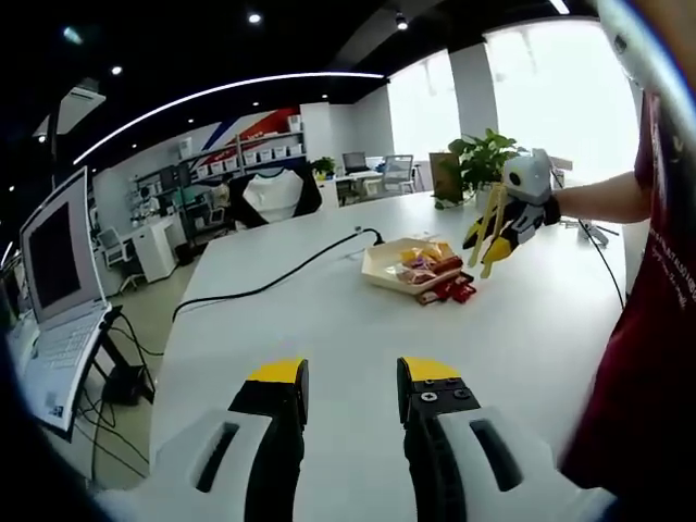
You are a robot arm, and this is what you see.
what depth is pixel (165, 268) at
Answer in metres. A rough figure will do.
approximately 2.28 m
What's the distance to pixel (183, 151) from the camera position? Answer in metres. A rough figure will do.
approximately 3.28 m
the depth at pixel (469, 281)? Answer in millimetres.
approximately 388 mm
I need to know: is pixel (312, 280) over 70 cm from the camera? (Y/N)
N
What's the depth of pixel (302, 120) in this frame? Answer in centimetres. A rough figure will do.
approximately 414 cm
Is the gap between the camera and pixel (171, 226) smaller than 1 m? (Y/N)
N
